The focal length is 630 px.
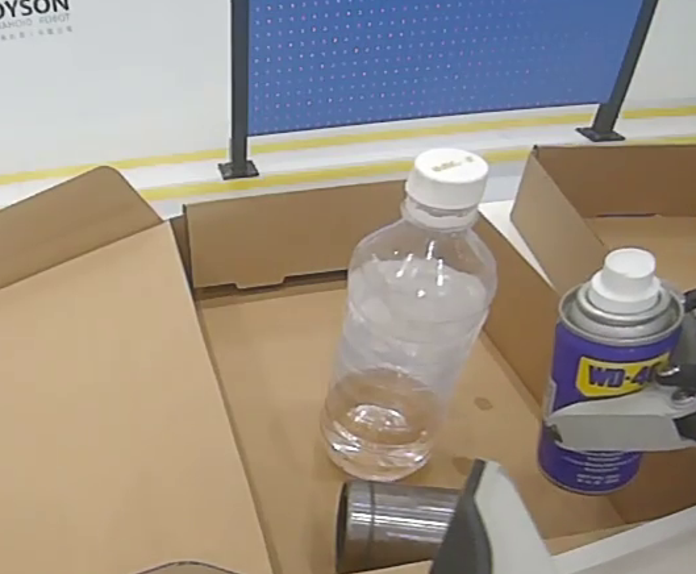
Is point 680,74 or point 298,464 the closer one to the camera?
point 298,464

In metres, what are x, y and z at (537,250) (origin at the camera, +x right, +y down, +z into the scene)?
(0.147, -0.025, 0.587)

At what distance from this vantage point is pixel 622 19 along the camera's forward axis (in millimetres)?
2663

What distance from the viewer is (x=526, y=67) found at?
104.97 inches

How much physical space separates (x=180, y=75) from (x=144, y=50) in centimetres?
14.9

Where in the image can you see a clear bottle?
(391, 342)

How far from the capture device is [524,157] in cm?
263.3

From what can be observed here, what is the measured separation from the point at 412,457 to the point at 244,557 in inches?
5.38

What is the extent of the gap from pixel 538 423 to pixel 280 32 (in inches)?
82.45

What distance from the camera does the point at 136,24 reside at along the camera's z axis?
2105 mm

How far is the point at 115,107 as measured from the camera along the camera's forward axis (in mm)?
2211

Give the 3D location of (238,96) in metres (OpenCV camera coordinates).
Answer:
(-0.376, -0.657, 2.343)

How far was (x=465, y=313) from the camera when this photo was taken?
311 mm

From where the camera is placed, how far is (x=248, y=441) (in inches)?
15.33

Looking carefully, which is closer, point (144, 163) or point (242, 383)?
point (242, 383)

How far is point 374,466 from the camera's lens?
0.37m

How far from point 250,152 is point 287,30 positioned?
41.7cm

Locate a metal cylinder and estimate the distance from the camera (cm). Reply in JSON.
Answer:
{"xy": [391, 525], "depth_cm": 30.0}
